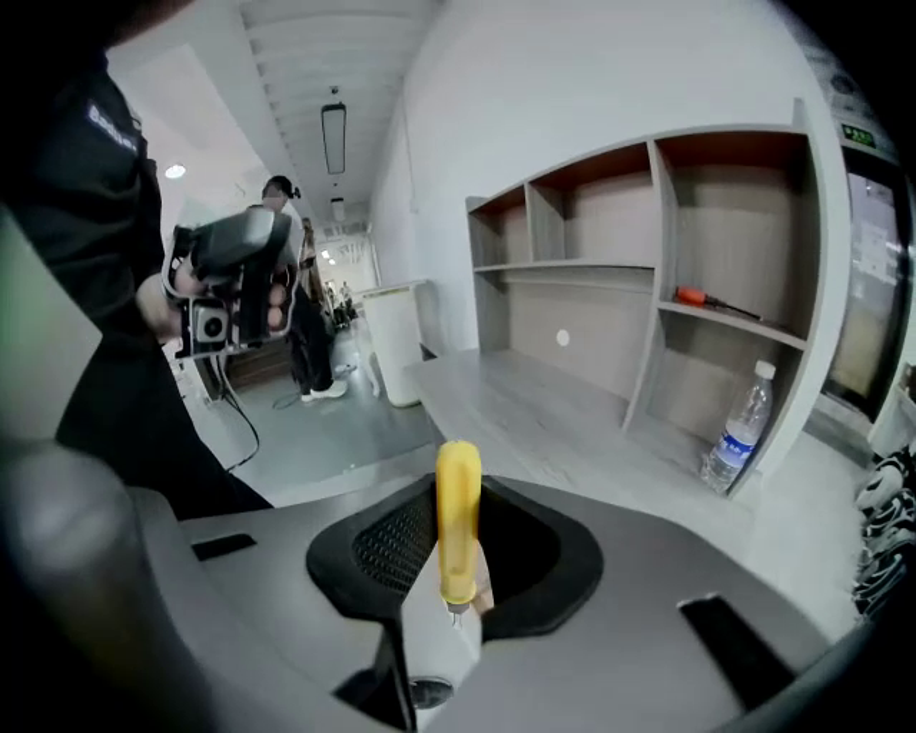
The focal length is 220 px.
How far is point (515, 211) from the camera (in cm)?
61.7
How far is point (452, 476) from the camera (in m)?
0.08
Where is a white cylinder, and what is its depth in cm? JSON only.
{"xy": [390, 309], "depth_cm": 113.6}
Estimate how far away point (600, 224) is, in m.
0.41
